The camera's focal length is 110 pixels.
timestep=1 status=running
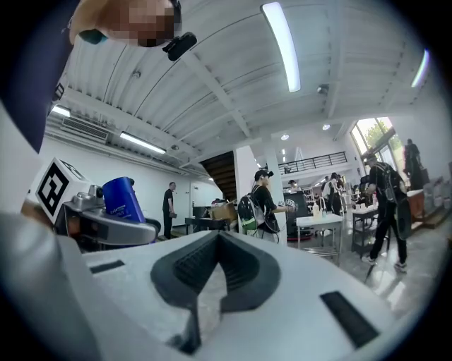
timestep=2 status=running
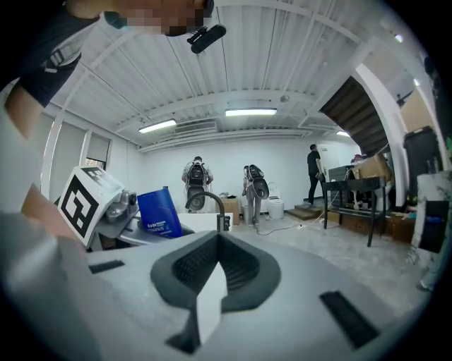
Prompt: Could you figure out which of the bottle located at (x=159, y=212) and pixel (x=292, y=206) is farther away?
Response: pixel (x=292, y=206)

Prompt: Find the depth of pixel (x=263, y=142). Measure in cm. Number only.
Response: 320

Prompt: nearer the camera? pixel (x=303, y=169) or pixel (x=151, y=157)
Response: pixel (x=303, y=169)

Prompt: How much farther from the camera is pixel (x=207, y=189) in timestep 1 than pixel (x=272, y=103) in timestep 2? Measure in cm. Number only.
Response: 356

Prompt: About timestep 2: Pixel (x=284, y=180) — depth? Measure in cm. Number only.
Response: 305

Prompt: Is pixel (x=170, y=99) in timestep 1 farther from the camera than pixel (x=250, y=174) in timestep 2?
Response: No

